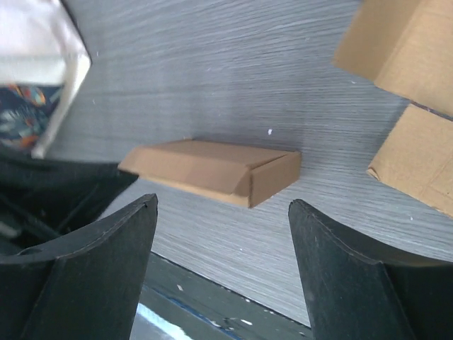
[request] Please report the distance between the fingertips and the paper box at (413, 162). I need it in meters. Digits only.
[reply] 0.139
